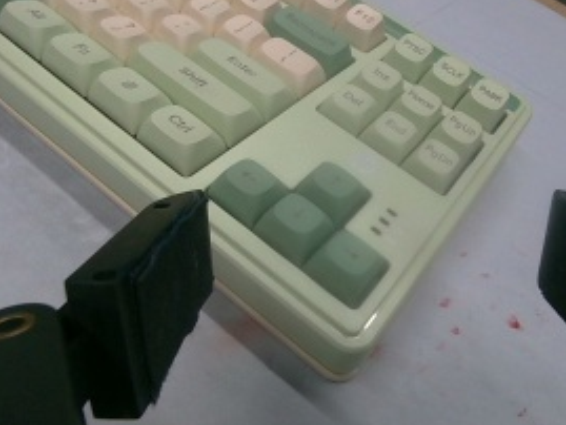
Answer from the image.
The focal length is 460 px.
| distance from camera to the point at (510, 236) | 18.7 centimeters |
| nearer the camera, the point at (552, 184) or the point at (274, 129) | the point at (274, 129) |
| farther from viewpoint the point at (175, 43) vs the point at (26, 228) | the point at (175, 43) |
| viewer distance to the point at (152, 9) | 18.2 centimeters |
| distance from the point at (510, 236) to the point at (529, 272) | 1.8 centimeters |
